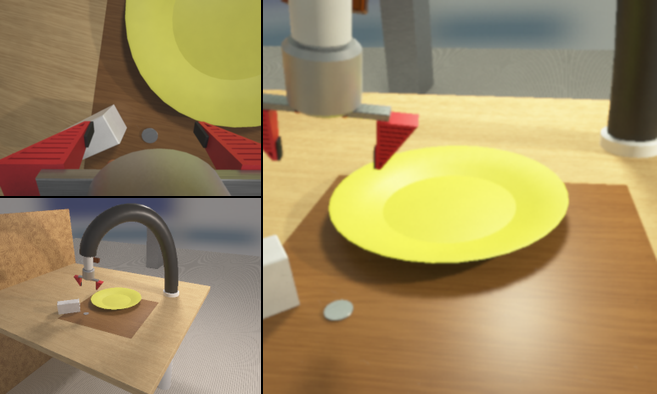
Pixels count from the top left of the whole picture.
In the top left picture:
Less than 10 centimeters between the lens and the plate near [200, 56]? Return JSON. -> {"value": false}
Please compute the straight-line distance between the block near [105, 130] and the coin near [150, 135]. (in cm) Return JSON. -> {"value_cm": 7.7}
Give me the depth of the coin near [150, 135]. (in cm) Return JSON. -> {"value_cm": 23.8}
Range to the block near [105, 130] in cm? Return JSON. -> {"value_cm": 19.2}
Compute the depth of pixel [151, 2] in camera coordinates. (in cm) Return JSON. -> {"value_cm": 19.0}
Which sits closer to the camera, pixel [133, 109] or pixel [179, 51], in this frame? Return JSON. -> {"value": "pixel [179, 51]"}
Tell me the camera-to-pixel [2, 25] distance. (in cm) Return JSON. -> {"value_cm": 24.0}
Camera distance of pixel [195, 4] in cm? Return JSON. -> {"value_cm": 19.1}
